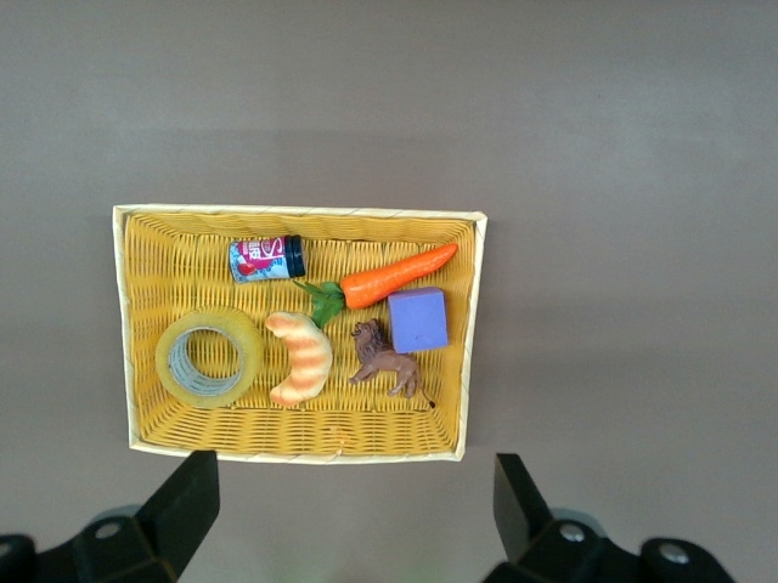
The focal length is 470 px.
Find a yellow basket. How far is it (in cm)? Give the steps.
Location: (172, 245)
Edge pixels: (123, 331), (471, 339)
Size in the image = sqrt((471 - 123)^2 + (339 - 331)^2) = 348 px
Real size ≈ 37.2 cm
Distance from the camera = focal length * real size / size in the image = 470 * 37.2 / 348 = 50.2 cm
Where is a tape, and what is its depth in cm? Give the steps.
Location: (203, 391)
Edge pixels: (156, 358), (259, 358)
Size in the image = 259 - 156 = 103 px
Real size ≈ 11.5 cm
Distance from the camera = focal length * real size / size in the image = 470 * 11.5 / 103 = 52.5 cm
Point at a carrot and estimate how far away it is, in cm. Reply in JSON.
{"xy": [362, 288], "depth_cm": 53.0}
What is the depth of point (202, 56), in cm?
51.7
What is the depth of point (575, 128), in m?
0.551
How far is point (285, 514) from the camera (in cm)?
61.4
